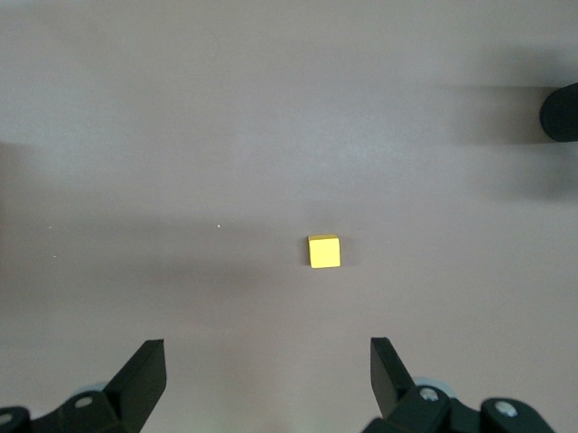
depth reading for the yellow block (metres) ... 0.595
lateral gap to the yellow block (metres) ... 0.070 right
